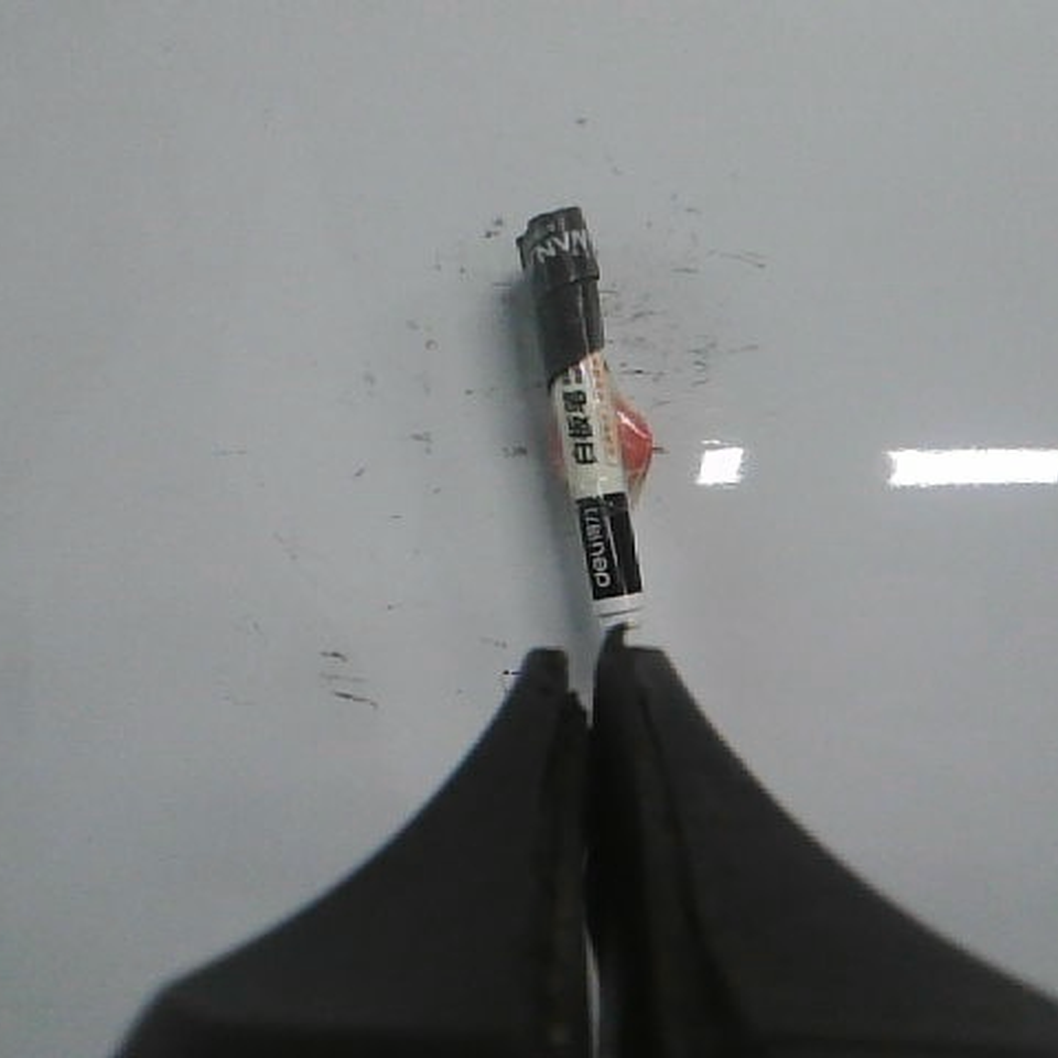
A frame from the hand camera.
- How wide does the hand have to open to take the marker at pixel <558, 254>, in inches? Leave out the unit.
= 0.6
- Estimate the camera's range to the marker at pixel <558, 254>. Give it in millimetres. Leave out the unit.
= 291
